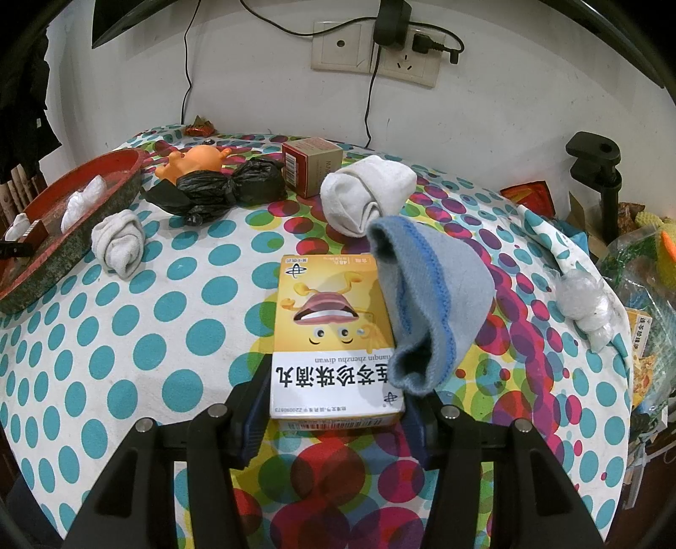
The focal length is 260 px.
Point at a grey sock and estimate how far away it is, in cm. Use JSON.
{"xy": [118, 243], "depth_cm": 14.3}
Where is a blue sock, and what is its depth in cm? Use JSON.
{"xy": [430, 304], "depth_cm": 7.3}
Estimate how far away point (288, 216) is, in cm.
21.1
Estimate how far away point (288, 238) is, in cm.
19.2
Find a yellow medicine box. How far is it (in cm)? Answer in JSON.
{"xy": [330, 338], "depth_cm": 10.5}
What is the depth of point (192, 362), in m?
0.122
